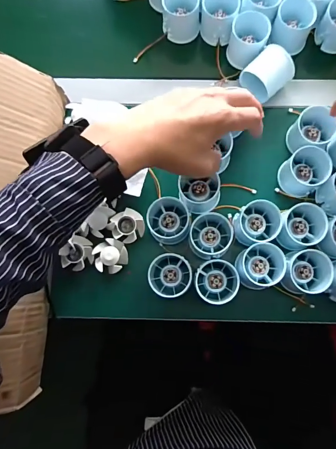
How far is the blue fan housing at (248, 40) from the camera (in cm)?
46.9
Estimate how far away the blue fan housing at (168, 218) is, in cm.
43.1
